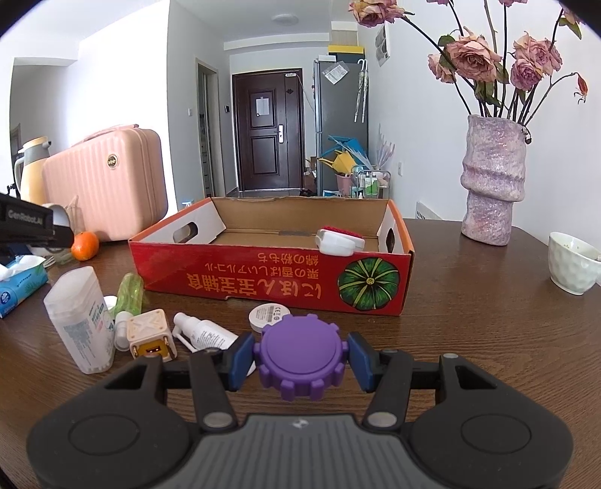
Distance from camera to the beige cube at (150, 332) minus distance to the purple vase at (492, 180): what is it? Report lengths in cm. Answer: Looks like -17.9 cm.
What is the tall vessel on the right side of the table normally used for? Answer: Holding flowers
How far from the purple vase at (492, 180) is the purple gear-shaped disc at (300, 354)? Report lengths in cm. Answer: Estimated: 46.8 cm.
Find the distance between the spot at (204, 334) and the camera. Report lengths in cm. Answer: Somewhere near 21.6 cm.
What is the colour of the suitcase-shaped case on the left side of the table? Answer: Pink
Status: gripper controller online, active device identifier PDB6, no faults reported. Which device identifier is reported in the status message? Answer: PDB6
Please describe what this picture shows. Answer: A gripper holds a scalloped round object above a dark wooden table bearing an open cardboard box, a case, a vase of flowers and various small items, with a door and a hallway area in the background.
